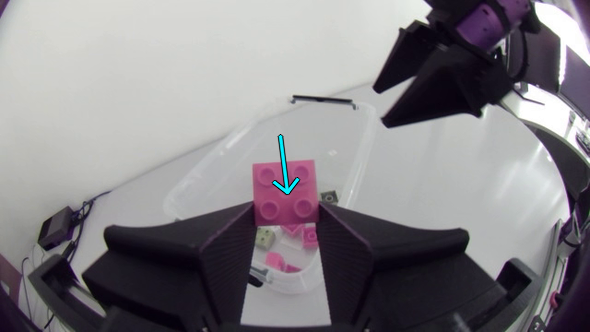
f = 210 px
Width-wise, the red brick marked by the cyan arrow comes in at 3.2 cm.
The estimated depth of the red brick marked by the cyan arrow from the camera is 10.1 cm.
